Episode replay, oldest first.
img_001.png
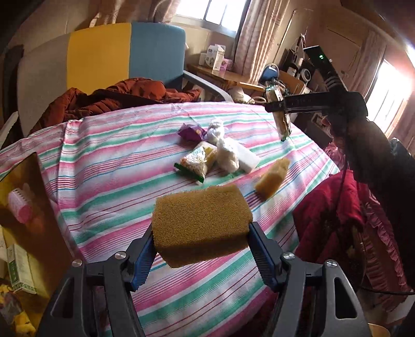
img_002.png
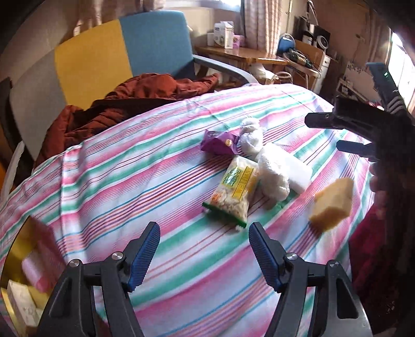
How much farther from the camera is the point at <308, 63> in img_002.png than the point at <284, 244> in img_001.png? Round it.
31 inches.
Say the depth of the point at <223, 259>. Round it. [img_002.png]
7 inches.
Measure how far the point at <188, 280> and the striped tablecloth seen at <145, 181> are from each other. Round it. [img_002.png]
6 inches.
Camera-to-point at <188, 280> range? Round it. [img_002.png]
6 inches.
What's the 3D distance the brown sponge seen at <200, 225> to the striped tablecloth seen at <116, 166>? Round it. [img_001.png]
9 inches.
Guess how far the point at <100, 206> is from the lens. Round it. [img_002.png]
8 inches.
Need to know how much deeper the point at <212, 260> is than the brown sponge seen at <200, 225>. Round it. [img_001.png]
3 inches.
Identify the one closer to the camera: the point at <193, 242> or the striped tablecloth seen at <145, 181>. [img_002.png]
The point at <193, 242>.
